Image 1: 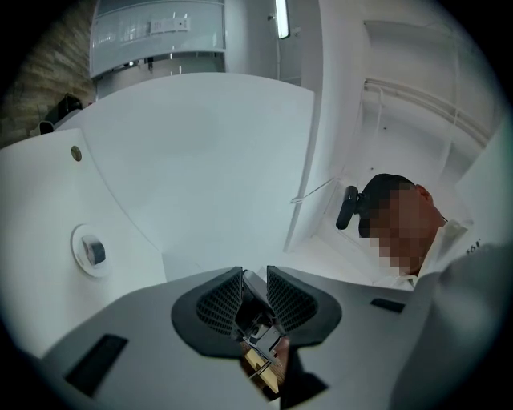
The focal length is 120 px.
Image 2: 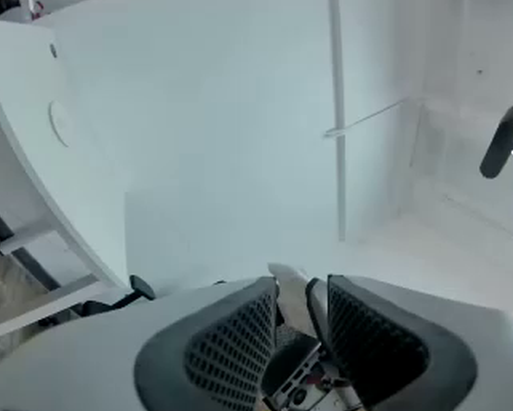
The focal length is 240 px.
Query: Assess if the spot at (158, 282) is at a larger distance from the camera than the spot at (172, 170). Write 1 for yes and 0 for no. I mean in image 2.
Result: 1
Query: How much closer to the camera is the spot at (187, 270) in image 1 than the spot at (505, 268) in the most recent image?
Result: 900 millimeters.
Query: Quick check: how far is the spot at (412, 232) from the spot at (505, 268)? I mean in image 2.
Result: 1152 millimeters.
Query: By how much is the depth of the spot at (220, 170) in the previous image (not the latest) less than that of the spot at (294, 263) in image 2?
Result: 1551 millimeters.
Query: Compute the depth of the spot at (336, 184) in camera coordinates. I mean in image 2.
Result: 1892 millimeters.
